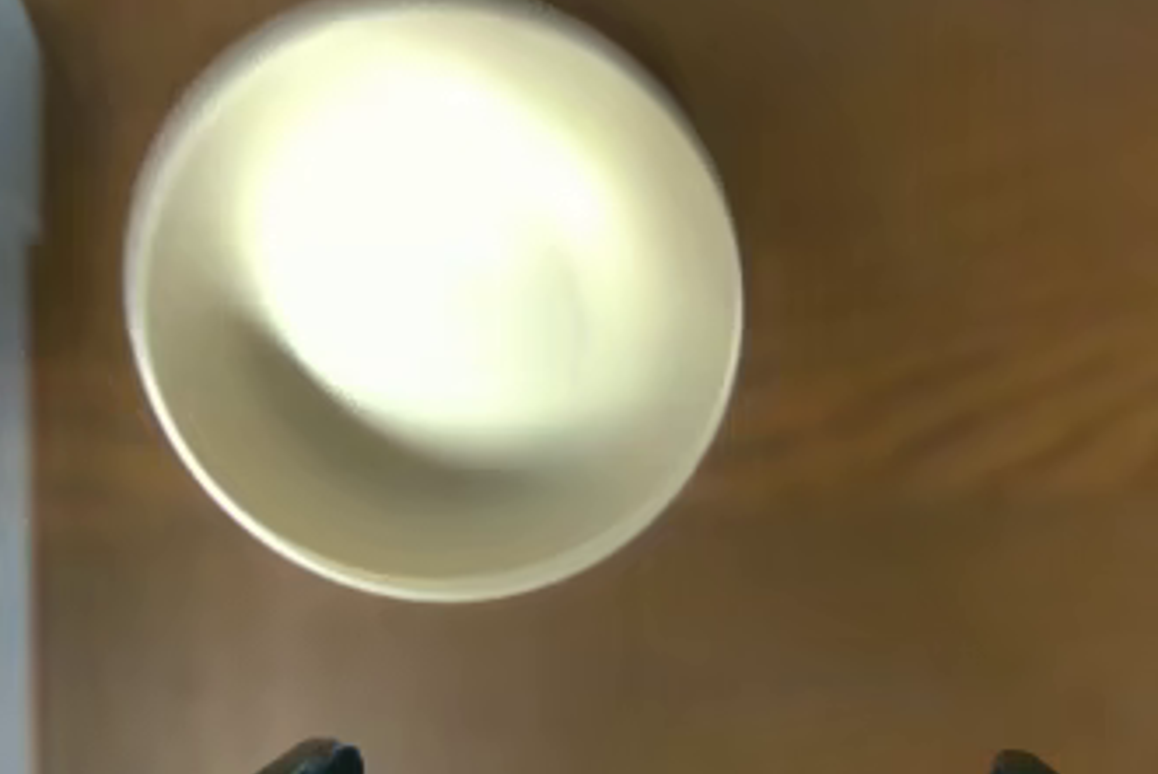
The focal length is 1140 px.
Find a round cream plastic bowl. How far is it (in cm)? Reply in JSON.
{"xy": [435, 288], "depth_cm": 37.9}
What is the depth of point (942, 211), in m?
0.426
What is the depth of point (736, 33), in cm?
41.3
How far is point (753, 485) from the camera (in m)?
0.398
